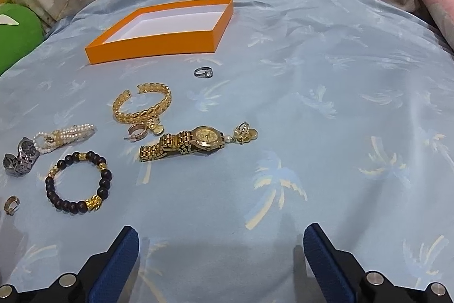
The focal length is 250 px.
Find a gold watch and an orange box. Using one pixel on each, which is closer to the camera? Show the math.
Gold watch: pixel (206, 139), depth: about 17.6 cm
Orange box: pixel (188, 26), depth: about 37.5 cm
Compare the depths: 17.6 < 37.5
Closer to the camera: gold watch
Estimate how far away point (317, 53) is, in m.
0.277
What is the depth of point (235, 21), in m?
0.381
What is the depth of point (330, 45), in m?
0.300
